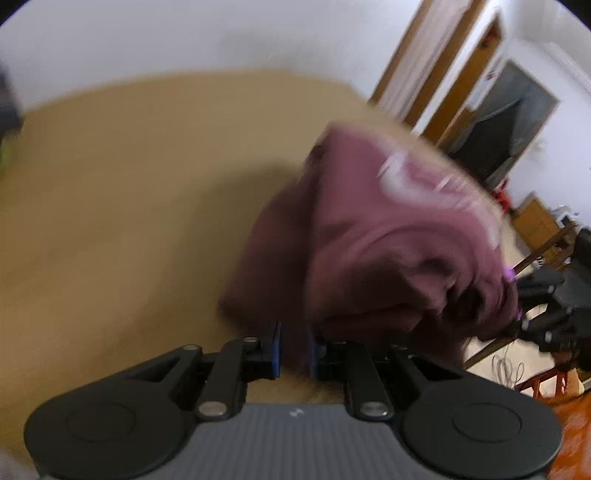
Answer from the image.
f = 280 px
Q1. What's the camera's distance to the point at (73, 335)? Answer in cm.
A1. Approximately 15.3 cm.

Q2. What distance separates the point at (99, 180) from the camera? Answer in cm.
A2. About 24.2 cm from the camera.

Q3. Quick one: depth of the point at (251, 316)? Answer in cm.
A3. Its depth is about 20.7 cm.

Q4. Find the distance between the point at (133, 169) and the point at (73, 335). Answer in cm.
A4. Approximately 19.8 cm.

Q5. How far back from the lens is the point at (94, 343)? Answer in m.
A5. Estimated at 0.157 m.

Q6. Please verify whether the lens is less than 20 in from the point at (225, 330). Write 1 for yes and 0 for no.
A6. 1

